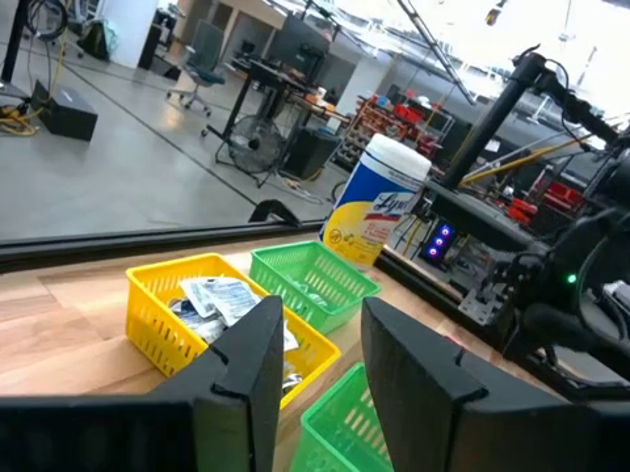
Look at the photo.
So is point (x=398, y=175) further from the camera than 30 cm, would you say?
Yes.
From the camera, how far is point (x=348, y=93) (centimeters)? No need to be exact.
Around 482 cm.
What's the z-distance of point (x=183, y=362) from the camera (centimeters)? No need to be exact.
32 cm or so.
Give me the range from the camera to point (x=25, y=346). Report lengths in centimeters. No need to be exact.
About 30 cm.
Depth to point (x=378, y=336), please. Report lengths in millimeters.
Looks like 91 mm.
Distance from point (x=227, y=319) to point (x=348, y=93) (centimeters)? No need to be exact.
My estimate is 481 cm.
